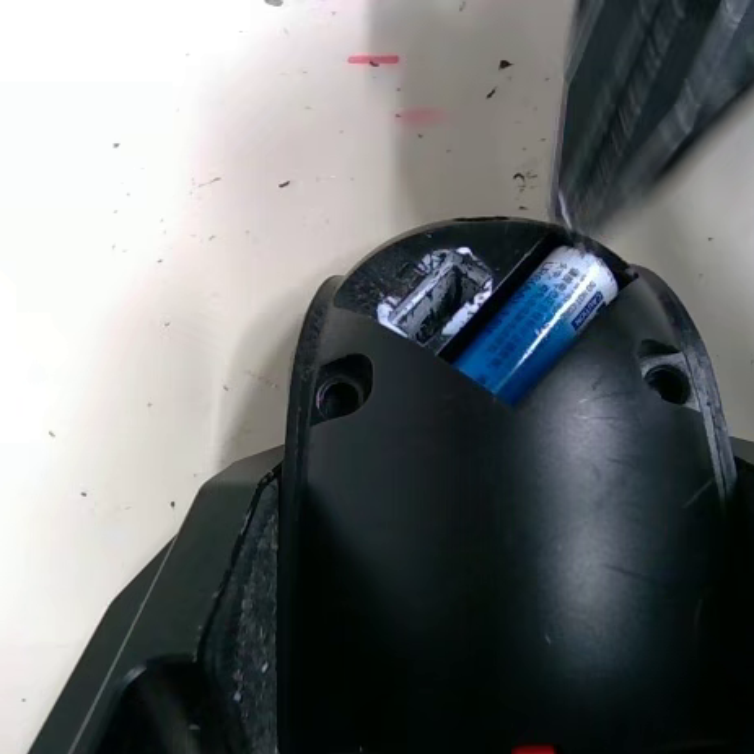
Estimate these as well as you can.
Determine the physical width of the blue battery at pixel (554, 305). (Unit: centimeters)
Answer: About 1.0 cm across.
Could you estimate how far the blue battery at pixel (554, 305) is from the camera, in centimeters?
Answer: Somewhere near 8.7 cm.
